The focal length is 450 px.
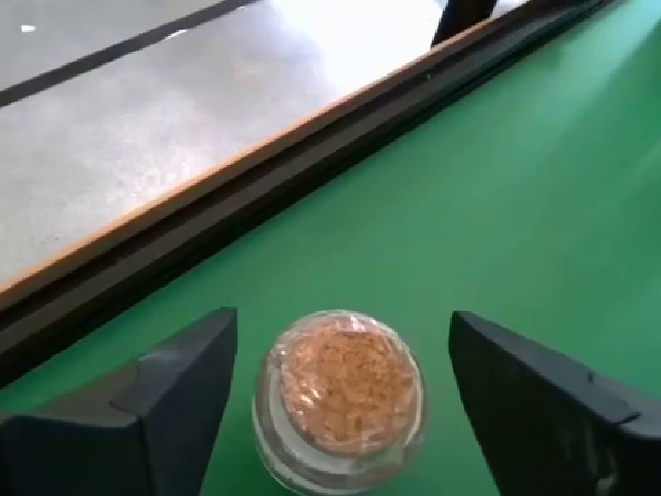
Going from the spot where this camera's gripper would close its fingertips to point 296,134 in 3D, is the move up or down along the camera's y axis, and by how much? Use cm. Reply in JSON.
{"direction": "up", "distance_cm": 6.6}

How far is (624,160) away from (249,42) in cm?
148.8

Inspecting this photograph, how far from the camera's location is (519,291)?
177mm

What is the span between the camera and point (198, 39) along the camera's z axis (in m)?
1.47

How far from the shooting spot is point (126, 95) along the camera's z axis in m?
1.29

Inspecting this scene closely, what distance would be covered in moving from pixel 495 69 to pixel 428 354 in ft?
0.53

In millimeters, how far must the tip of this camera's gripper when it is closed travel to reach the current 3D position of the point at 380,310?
57

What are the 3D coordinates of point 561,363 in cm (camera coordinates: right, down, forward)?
(4.0, 2.0, 7.9)

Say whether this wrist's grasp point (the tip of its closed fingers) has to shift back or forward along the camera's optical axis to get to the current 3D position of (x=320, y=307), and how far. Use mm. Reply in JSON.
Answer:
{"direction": "forward", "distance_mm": 52}

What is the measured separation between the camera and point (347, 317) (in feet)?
0.32

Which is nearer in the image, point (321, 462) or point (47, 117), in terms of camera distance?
point (321, 462)

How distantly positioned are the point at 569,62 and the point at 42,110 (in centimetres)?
139.5

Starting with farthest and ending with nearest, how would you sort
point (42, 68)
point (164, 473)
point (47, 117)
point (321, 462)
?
point (42, 68)
point (47, 117)
point (321, 462)
point (164, 473)

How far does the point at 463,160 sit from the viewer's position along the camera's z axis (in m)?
0.21

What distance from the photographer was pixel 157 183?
1.15m

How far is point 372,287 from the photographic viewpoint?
0.555 ft

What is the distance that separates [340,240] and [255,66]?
1406mm

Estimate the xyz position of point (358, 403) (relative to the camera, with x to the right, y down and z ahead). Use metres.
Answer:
(0.005, 0.031, 0.088)

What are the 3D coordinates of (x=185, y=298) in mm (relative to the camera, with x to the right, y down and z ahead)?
(-52, 18, 156)

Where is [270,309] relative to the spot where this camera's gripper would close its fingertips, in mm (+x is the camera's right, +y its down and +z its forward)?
(-24, 2, 49)

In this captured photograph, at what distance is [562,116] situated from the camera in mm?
234

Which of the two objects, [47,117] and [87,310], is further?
[47,117]

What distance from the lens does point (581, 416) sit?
0.07 metres

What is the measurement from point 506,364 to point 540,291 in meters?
0.11

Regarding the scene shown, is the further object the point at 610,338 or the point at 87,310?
the point at 610,338

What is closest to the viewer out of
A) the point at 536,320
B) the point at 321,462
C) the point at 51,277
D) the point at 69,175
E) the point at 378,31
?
the point at 321,462

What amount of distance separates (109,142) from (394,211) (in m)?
1.22
